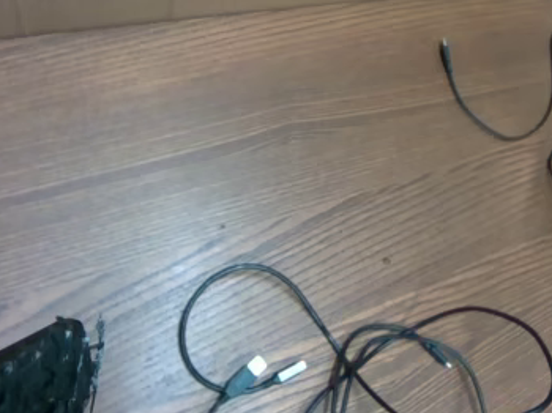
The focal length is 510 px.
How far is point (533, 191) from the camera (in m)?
0.680
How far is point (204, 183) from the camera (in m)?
0.518
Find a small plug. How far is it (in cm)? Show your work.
Pixel: (242, 380)
Edges: (225, 398), (264, 359)
Apparent span = √((264 − 225)² + (398 − 359)²) = 55 px
Actual span ≈ 4.7 cm
Distance = focal length × actual span / apparent span = 510 × 4.7 / 55 = 43.6 cm
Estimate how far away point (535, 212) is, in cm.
66.7
